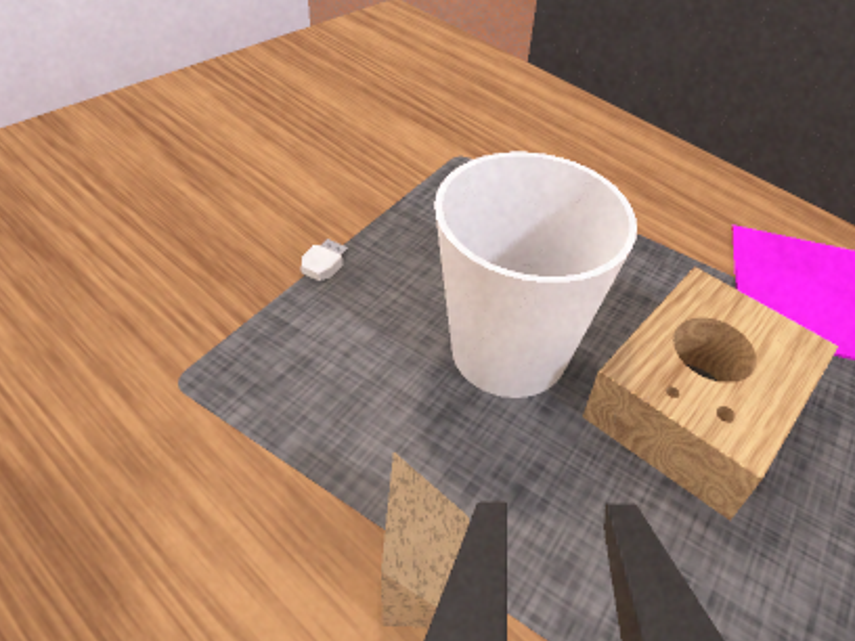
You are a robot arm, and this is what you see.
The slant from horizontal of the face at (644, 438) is 90°.
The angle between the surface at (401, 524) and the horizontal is 58°.
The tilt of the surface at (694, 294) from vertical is 90°.
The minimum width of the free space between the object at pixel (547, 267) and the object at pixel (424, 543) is 65 mm.
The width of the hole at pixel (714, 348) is 40 mm.
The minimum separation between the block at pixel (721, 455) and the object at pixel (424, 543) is 77 mm.
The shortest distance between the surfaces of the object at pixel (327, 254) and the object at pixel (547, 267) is 76 mm.
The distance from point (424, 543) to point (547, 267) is 156 mm.
